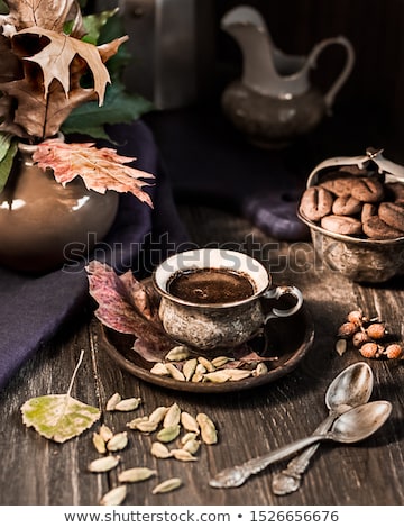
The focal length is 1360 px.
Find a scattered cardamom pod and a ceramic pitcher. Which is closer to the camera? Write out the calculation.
Scattered cardamom pod: pixel (136, 474), depth ~ 63.6 cm
Ceramic pitcher: pixel (276, 83), depth ~ 93.8 cm
Comparison: 63.6 < 93.8
Closer: scattered cardamom pod
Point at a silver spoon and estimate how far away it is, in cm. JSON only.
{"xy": [339, 431], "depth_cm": 66.0}
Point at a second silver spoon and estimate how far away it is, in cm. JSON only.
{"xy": [337, 404], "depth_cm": 68.2}
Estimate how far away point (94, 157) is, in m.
0.725
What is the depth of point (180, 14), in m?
0.984
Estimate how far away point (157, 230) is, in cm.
84.2
